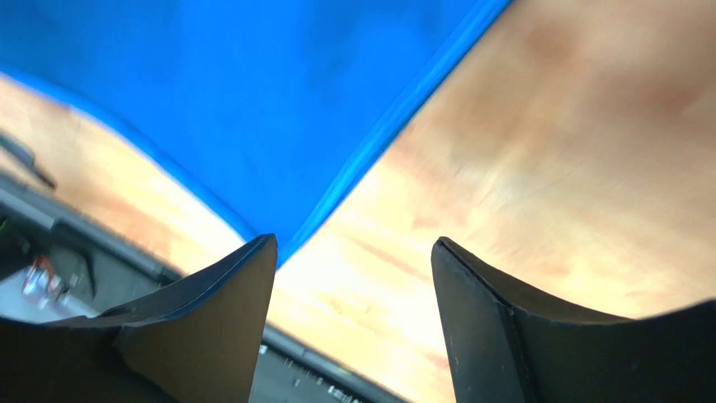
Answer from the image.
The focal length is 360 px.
The camera sees point (271, 36) at a depth of 7.1 inches.
Comparing how far point (599, 97) and point (356, 134) are from the camera, the nearer is point (599, 97).
The distance separating point (550, 68) and point (356, 134) is roughly 3.6 inches.
Weighing point (550, 68) against point (349, 222) for camera distance, the nearer is point (550, 68).
From the viewpoint of this photo, point (285, 349) is 12.6 inches away.
The vector from point (349, 222) to point (271, 36) has a length of 4.4 inches.
Point (285, 349) lies at a distance from point (599, 97) of about 11.6 inches.
